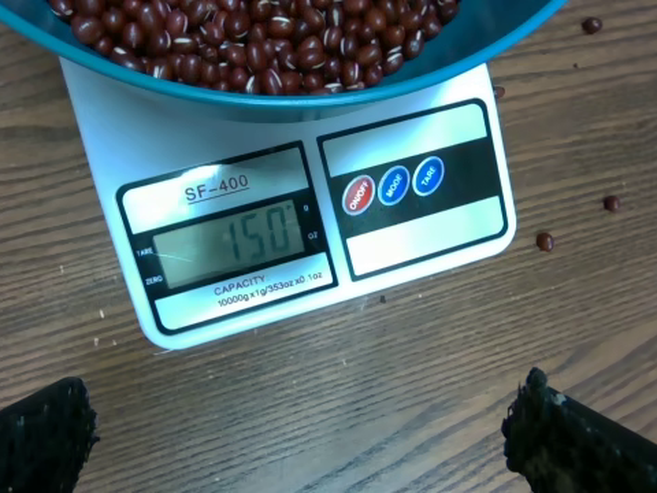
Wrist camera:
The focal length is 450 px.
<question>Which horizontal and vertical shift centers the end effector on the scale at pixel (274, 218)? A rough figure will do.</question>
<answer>13mm left, then 10mm up</answer>
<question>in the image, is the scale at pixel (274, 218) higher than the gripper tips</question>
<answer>yes</answer>
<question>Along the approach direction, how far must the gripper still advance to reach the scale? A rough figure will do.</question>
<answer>81mm</answer>
